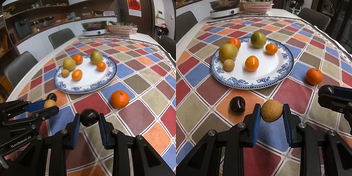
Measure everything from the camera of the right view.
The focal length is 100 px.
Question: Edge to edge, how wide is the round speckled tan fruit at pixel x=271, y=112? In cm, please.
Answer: 2.5 centimetres.

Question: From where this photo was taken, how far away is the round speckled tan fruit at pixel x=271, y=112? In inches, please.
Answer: 4.2 inches.

